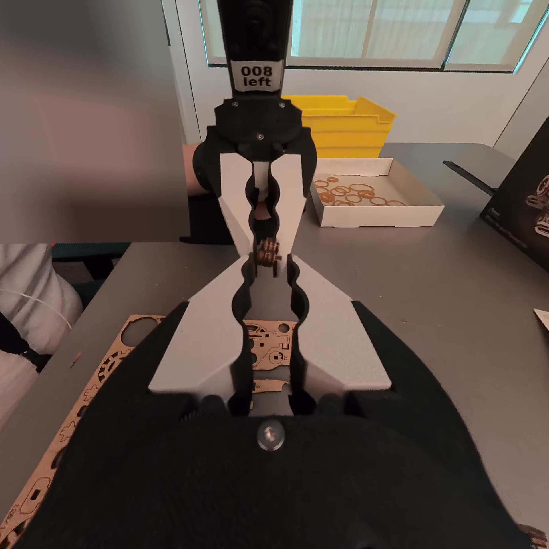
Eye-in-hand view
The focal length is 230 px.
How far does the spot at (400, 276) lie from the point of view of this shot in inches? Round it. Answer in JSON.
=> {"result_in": 11}
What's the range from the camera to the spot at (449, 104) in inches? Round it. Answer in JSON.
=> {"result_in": 93}
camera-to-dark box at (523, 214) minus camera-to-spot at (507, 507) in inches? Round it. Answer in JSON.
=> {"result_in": 6}
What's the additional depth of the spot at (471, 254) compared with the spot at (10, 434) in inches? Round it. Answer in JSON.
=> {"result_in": 6}
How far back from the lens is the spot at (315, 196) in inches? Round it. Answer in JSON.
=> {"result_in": 14}
